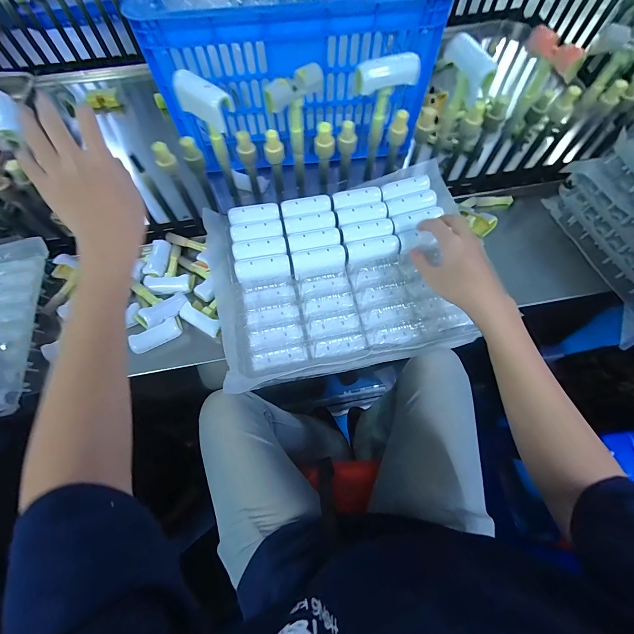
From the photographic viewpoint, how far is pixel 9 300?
1.630ft

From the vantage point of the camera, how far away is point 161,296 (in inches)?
20.91

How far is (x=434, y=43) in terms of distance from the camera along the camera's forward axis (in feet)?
1.64

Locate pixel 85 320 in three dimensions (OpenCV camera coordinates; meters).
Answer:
(-0.220, 0.003, 0.296)

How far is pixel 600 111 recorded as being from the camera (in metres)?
0.51

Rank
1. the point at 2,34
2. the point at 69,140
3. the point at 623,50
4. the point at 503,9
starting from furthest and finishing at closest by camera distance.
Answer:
the point at 503,9 → the point at 2,34 → the point at 623,50 → the point at 69,140

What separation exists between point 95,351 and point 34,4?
0.94 m

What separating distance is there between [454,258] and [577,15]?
842 millimetres

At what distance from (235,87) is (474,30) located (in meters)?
0.80

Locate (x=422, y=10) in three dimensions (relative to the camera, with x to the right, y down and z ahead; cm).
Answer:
(15.7, -45.4, 46.2)

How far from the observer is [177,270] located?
0.56 meters

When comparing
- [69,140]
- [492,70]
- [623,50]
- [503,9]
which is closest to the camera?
[69,140]

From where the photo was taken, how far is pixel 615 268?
0.53 metres

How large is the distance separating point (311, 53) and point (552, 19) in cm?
74.7

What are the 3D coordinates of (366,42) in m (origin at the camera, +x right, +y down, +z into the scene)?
(0.079, -0.435, 0.492)

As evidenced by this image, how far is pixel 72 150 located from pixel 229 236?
194mm

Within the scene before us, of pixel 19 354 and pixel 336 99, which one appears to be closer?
pixel 19 354

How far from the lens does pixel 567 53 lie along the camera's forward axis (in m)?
0.39

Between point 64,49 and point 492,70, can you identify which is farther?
point 64,49

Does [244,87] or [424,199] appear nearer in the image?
[424,199]

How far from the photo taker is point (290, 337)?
43.6 cm

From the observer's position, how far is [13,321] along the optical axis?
1.606ft

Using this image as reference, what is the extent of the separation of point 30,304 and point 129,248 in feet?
1.02
